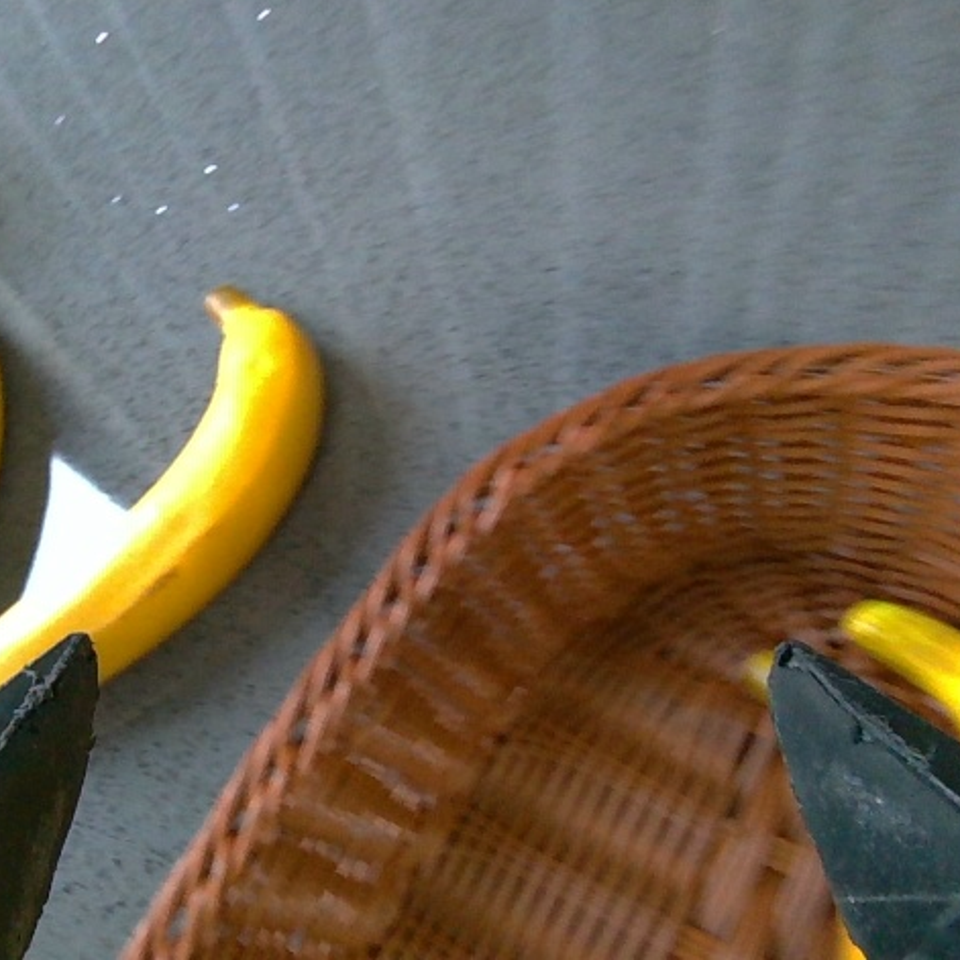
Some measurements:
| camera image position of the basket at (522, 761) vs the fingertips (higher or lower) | Lower |
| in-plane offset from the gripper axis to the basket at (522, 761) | Right by 3.5 cm and down by 10.9 cm |
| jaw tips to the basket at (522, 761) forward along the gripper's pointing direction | 7.9 cm |
